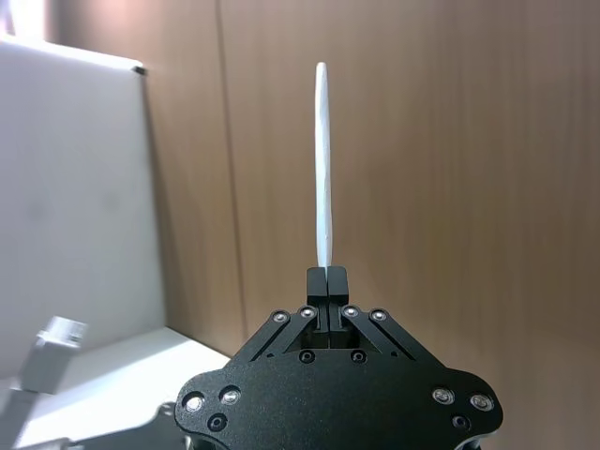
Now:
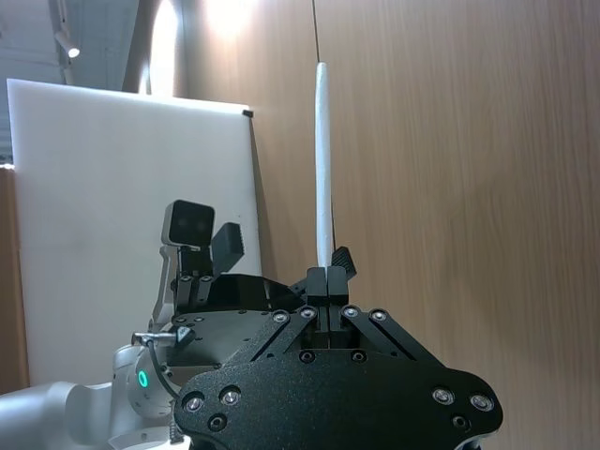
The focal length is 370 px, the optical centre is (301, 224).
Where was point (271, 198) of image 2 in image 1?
[168, 166]
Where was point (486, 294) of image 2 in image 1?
[376, 261]
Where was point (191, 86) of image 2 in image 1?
[65, 31]
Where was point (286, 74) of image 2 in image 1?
[184, 31]
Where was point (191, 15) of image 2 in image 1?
out of view
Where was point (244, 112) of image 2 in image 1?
[135, 69]
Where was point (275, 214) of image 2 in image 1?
[173, 183]
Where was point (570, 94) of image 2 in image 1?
[450, 82]
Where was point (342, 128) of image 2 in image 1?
[245, 97]
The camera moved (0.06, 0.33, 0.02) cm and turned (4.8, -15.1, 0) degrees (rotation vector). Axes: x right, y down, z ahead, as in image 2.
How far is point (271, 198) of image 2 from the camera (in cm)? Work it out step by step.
Match in image 1: (168, 166)
Lens distortion: small
Corrected for the turn = (168, 166) rotated by (-4.8, 15.1, 0) degrees = (272, 200)
Disparity in y = 200 − 198 = 2 px, too small to triangulate
Depth by eye ≈ 88.8 cm
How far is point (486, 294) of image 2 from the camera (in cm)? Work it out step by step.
Match in image 1: (376, 261)
Lens distortion: small
Corrected for the turn = (376, 261) rotated by (-4.8, 15.1, 0) degrees = (488, 298)
Disparity in y = 298 − 294 = 4 px, too small to triangulate
Depth by eye ≈ 43.3 cm
